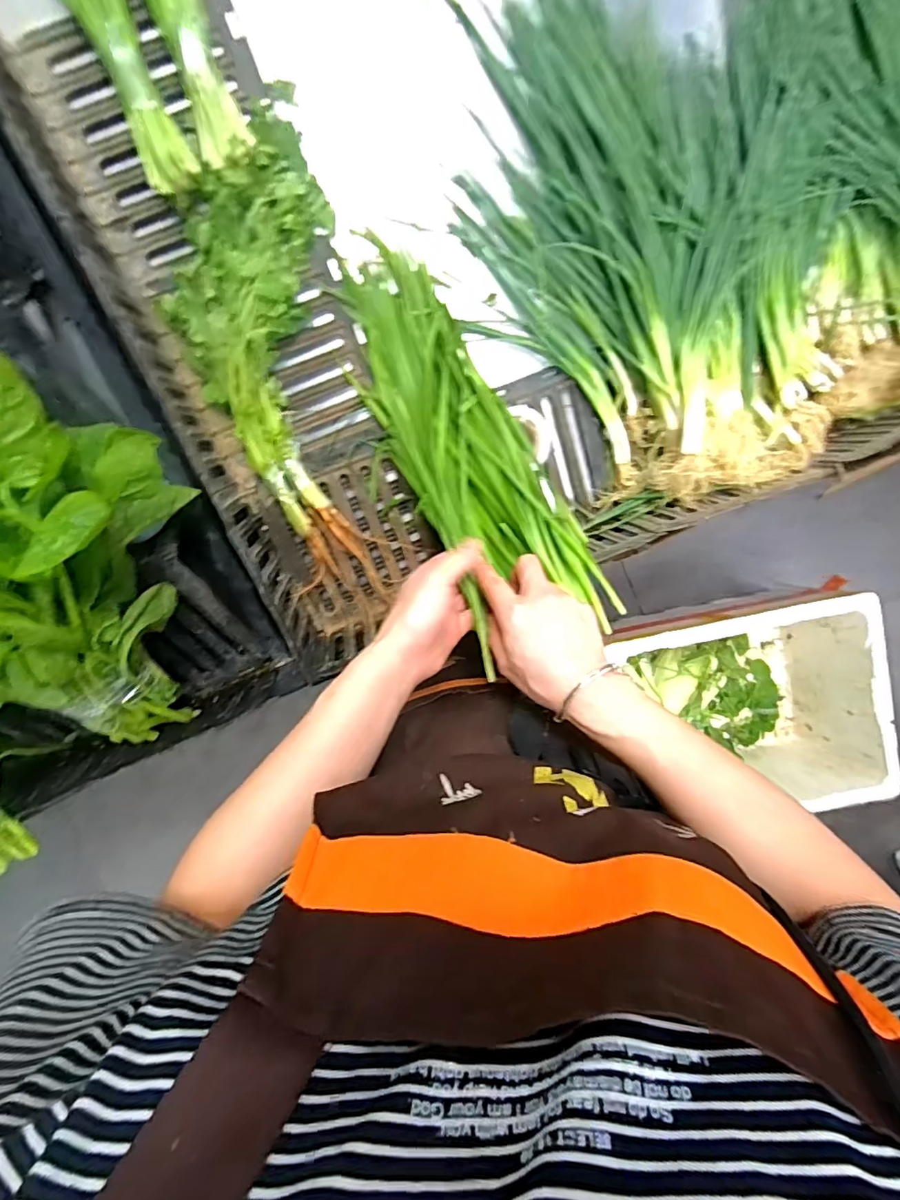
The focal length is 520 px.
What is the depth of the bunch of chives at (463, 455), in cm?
48.3
